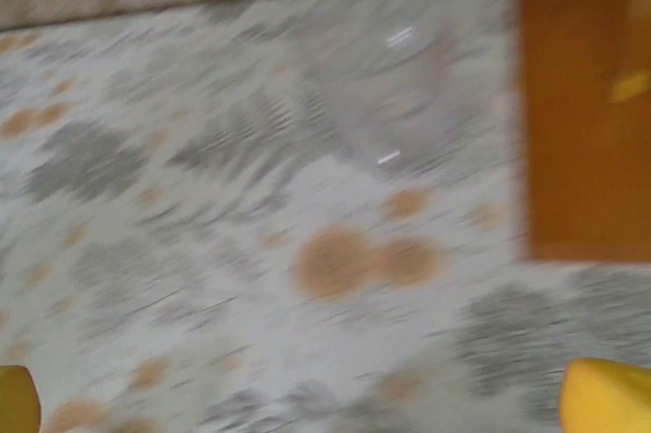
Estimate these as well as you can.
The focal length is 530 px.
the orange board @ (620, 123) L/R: right
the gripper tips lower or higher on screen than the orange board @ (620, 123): lower
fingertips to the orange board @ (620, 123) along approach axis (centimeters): 19.4
